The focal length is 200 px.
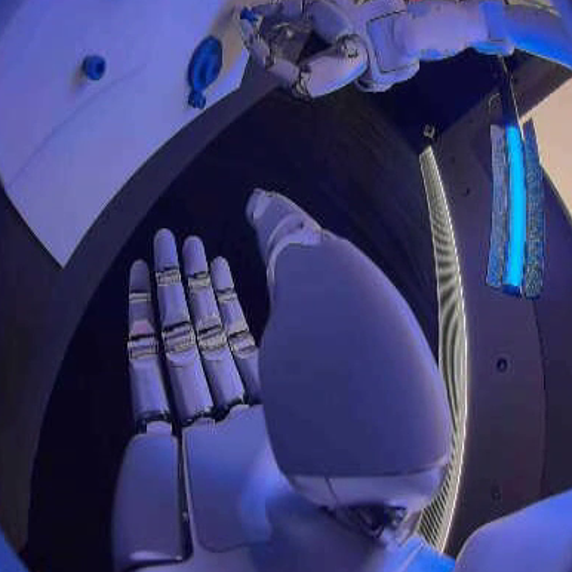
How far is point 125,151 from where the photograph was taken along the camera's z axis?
152mm

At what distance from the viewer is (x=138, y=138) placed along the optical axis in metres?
0.16

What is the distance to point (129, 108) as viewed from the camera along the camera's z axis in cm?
12.5

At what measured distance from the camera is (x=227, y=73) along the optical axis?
0.25 meters

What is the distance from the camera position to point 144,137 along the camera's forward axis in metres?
0.17
